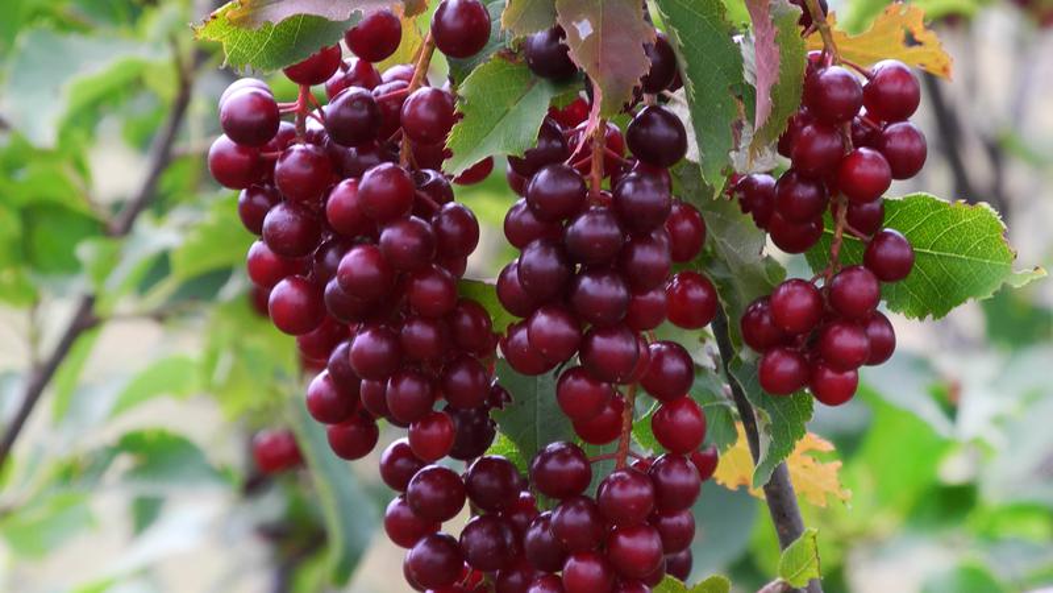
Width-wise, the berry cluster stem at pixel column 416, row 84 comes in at 0.2 cm.
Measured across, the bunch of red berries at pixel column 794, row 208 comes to 2.9 cm.
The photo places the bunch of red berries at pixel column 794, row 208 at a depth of 33.7 cm.
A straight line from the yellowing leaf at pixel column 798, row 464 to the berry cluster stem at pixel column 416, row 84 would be 10.9 cm long.
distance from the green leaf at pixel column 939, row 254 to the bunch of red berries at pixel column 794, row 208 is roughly 3.5 cm
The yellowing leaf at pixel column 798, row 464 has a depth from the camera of 39.0 cm.
